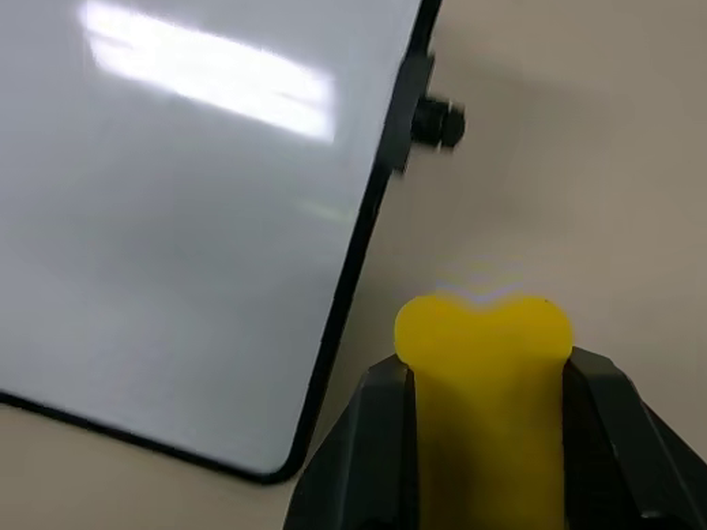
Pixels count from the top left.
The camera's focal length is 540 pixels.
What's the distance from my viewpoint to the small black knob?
155 mm.
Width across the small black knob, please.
16 mm.
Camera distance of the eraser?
88 mm.
